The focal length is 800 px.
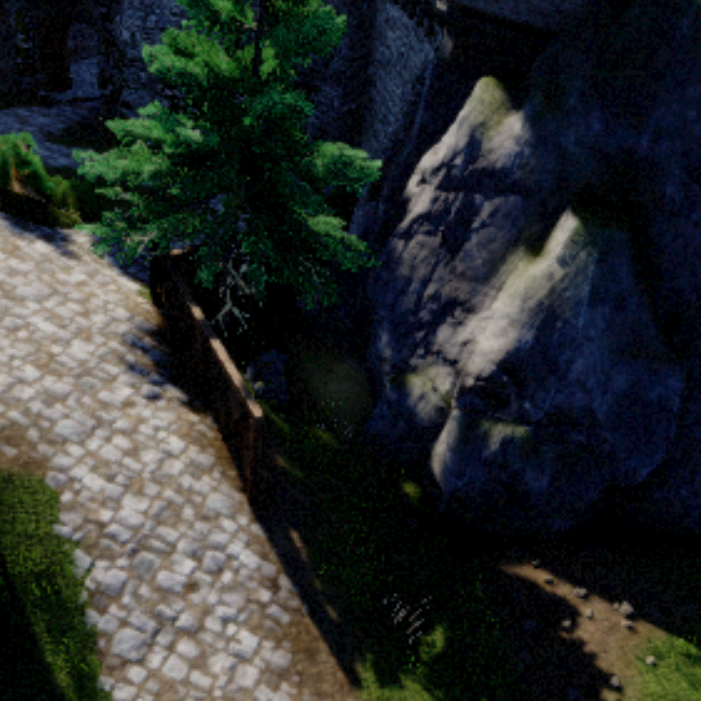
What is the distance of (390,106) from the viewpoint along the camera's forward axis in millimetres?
25302

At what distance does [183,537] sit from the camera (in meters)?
13.4

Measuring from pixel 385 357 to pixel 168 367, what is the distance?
14.8 ft

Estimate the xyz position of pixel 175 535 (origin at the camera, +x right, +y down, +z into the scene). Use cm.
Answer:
(-276, 306, 1344)

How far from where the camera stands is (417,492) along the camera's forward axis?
55.0 ft

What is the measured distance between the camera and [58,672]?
11.7 metres

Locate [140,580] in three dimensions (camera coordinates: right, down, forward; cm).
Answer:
(-316, 360, 1278)

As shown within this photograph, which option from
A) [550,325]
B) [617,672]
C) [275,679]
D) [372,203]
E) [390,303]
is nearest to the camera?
[275,679]

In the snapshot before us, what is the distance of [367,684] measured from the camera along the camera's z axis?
12.3 metres

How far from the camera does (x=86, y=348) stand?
16298 mm

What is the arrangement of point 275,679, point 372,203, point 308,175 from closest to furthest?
point 275,679
point 308,175
point 372,203

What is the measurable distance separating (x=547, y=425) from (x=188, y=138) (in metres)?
8.36

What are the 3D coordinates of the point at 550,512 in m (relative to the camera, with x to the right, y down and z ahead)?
(4.06, 3.29, 15.48)

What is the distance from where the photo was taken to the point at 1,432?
14.0 meters

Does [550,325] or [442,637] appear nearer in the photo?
[442,637]

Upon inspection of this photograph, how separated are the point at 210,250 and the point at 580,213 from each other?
713cm

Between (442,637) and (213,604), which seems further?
(442,637)

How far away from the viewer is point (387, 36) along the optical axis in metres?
25.7

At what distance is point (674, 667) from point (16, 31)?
31007mm

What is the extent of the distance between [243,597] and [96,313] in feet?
23.8

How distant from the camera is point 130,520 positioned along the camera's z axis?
13462 millimetres

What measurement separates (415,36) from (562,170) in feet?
28.5

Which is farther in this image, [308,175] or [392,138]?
[392,138]
